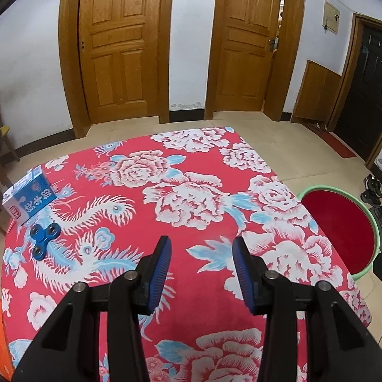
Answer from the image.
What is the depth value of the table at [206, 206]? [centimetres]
27.6 cm
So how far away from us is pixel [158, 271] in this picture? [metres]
0.089 m
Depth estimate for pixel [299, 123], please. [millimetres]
1971 mm
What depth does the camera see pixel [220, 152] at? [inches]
15.0 in
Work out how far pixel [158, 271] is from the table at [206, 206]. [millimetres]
192 mm
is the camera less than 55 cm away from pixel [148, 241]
yes
